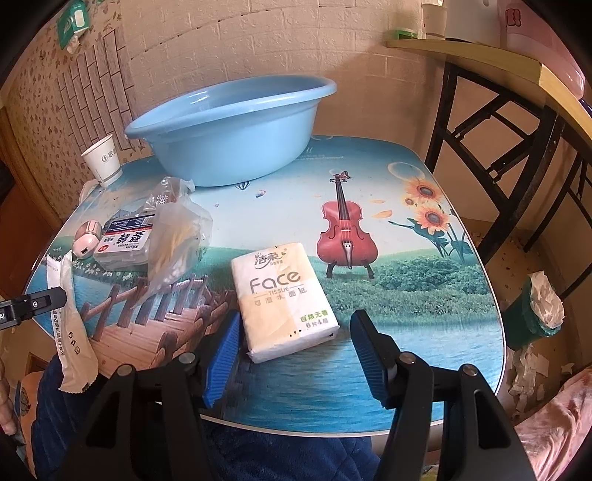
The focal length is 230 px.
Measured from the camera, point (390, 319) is 12.9 cm away.
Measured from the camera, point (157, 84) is 52.7 cm away.
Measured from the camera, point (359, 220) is 18.8 cm away.
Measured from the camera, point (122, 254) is 14.6 cm away.
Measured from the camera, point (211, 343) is 8.4 cm away.
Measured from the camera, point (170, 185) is 17.3 cm away.
